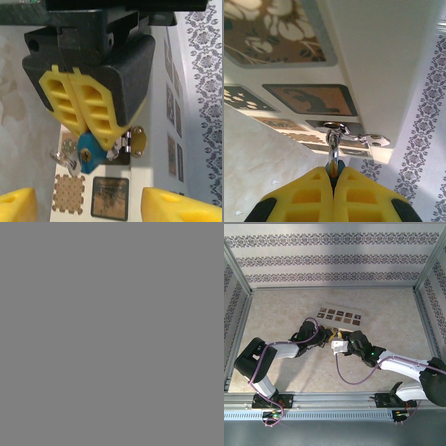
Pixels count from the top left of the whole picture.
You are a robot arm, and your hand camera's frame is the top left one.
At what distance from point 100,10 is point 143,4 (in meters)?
0.024

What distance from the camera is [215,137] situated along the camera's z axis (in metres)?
0.542

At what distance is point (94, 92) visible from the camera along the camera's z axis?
0.108 metres

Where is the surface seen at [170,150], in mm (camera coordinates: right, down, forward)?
(53, 36, 207)

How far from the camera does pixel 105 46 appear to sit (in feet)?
0.270

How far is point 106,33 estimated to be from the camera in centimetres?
8.0

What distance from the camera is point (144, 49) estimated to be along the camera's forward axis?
11.2cm

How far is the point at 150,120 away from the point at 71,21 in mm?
97

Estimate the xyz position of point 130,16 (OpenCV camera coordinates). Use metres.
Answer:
(0.008, -0.042, 0.101)

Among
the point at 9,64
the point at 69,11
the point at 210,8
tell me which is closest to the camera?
the point at 69,11

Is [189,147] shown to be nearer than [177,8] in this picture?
No

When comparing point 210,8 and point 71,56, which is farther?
point 210,8

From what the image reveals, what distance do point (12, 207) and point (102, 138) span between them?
69 millimetres

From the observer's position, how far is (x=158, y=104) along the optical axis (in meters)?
0.185

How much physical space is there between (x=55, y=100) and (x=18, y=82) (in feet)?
0.376

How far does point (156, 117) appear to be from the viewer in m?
0.173

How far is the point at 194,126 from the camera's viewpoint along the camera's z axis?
0.569 m

